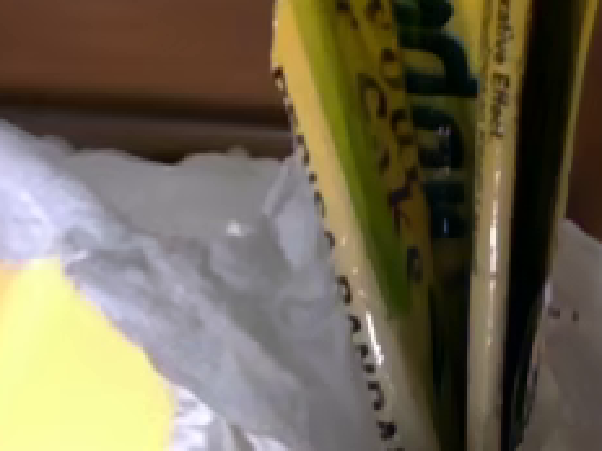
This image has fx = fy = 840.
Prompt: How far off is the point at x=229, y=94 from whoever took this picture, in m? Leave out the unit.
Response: 0.352

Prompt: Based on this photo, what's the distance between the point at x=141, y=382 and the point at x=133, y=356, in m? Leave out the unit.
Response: 0.011

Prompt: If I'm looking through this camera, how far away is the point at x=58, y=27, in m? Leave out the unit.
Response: 0.379

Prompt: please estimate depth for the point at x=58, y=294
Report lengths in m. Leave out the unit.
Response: 0.352

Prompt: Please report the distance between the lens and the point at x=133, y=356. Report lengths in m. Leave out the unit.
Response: 0.340

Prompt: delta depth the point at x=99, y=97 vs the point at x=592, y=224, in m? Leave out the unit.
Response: 0.069

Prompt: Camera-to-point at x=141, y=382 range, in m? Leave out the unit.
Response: 0.338

